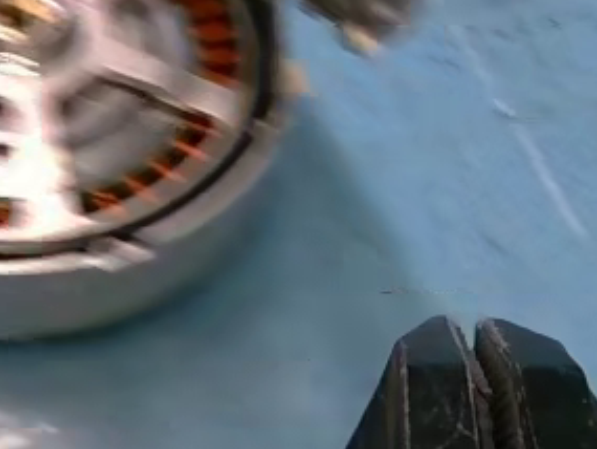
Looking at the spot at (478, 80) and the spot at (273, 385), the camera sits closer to the spot at (273, 385).
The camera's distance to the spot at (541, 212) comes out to 191 mm.
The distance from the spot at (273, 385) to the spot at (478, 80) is 99 mm.
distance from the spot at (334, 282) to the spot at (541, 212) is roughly 55 mm
